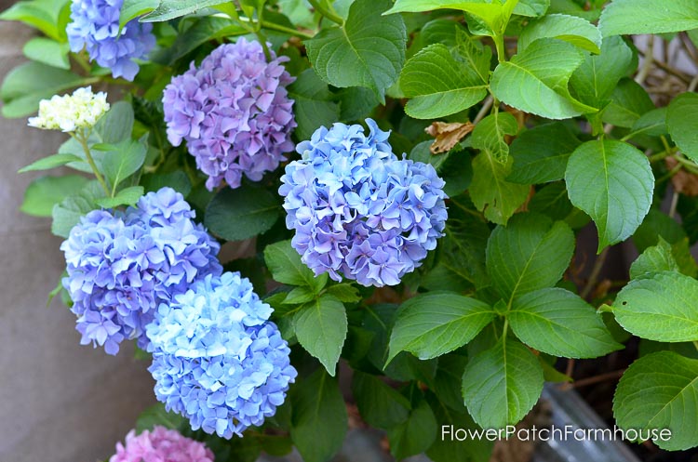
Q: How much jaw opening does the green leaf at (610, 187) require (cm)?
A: Approx. 8.2 cm
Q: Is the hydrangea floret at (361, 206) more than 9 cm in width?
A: Yep
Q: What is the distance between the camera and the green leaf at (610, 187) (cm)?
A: Approx. 102.5 cm
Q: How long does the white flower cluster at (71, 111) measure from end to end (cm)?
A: Approx. 8.3 cm
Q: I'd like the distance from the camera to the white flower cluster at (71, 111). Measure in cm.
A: Approx. 111.6 cm
